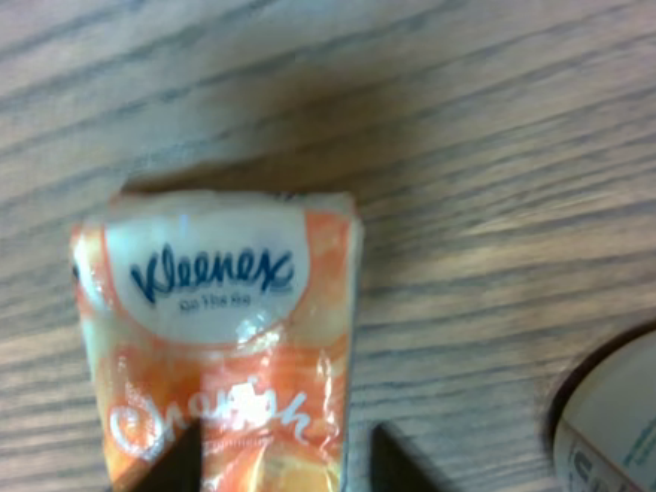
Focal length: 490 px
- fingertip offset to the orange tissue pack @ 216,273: Left: 0.5 in, up: 1.4 in, forward: 0.1 in.
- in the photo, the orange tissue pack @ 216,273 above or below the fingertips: Above.
